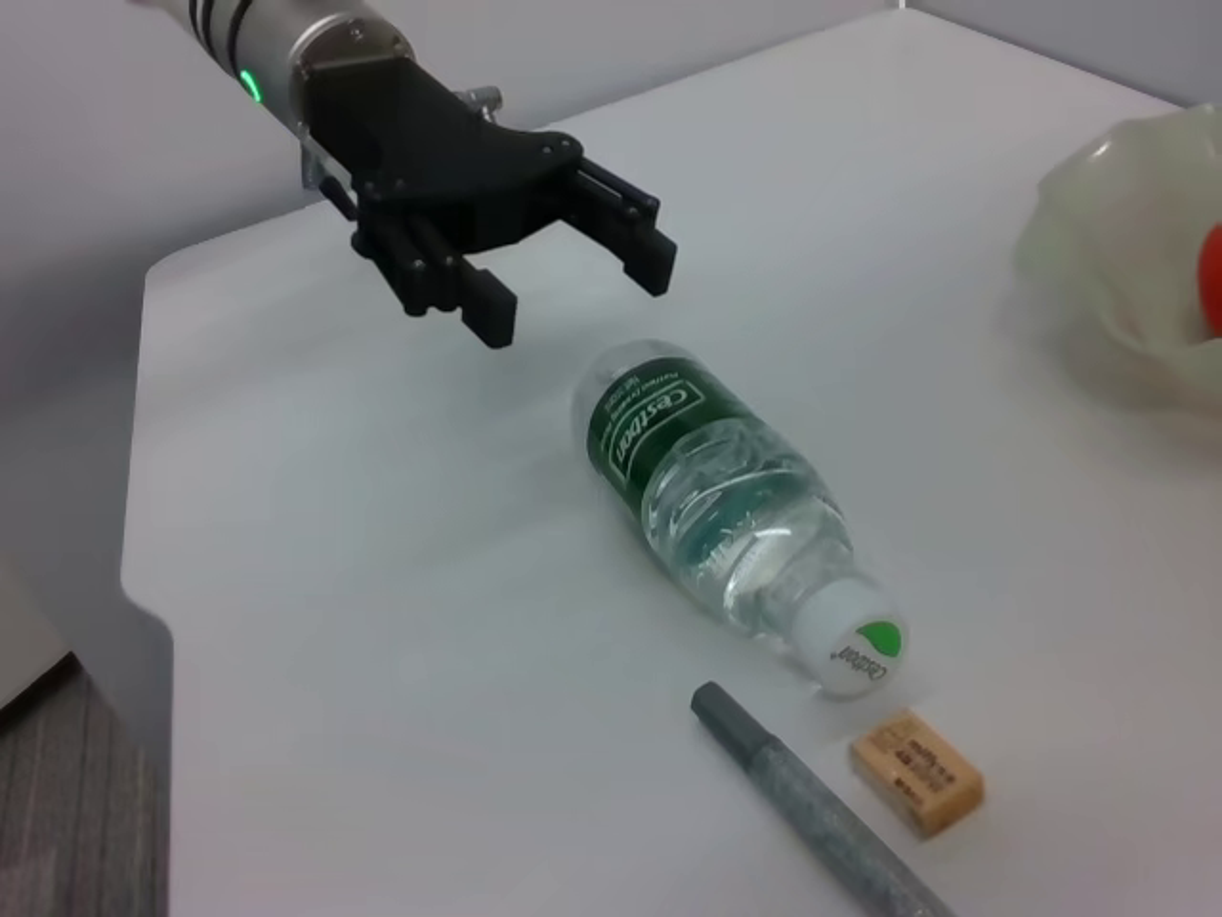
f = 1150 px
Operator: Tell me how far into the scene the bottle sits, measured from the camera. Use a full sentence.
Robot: Along the camera's viewing axis, the bottle is 0.369 metres out.
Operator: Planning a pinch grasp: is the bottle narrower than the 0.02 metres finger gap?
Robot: no
